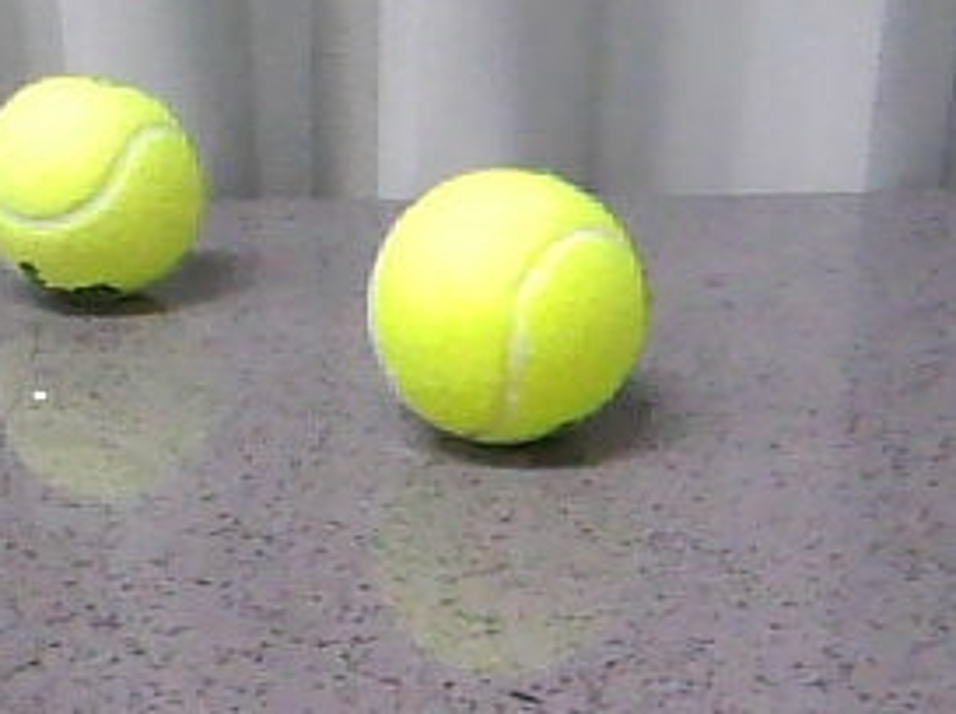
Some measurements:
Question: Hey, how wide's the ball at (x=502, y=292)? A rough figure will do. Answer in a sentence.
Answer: The ball at (x=502, y=292) has a width of 7 cm.

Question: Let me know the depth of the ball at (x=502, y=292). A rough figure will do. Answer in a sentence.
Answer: The ball at (x=502, y=292) has a depth from the camera of 39 cm.

